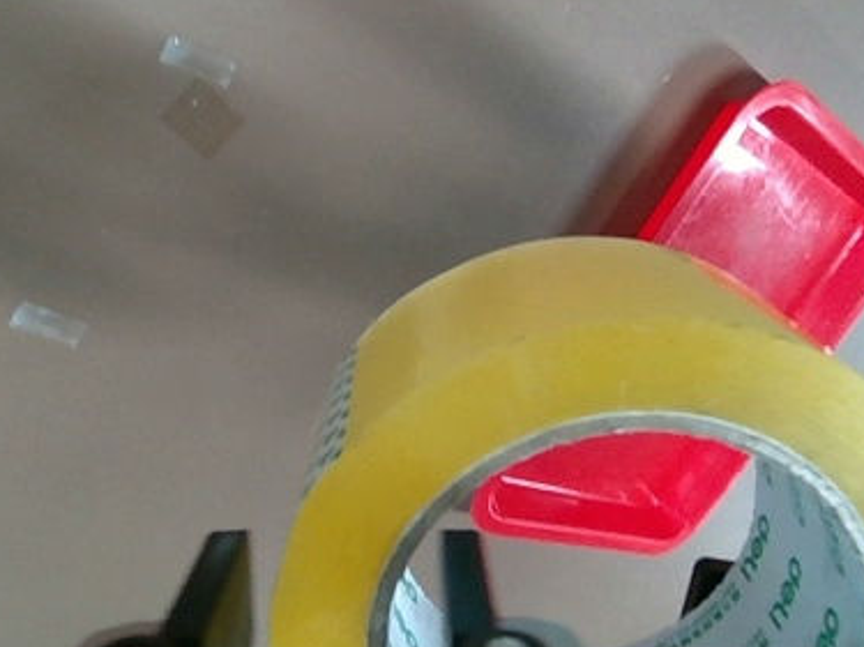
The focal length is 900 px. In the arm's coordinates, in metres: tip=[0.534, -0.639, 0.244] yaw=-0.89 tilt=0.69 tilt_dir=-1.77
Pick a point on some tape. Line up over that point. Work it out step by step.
Tape: pixel (542, 346)
Spot straight below the gripper: (347, 579)
Offset right in the image ≈ 0.032 m
Offset up in the image ≈ 0.050 m
Image right, in the arm's axes = (cos(yaw), sin(yaw)) = (cos(-0.89), sin(-0.89)) = (0.629, -0.777)
Image up, in the arm's axes = (-sin(yaw), cos(yaw)) = (0.777, 0.629)
Move = offset right * image right + offset up * image up = 0.032 * (0.629, -0.777) + 0.050 * (0.777, 0.629) = (0.059, 0.007) m
New position = tip + move = (0.534, -0.639) + (0.059, 0.007) = (0.593, -0.632) m
Distance to move = sqrt(0.059^2 + 0.007^2) = 0.059 m
Already lined up (within 0.02 m)? 0.059 >= 0.02, so no
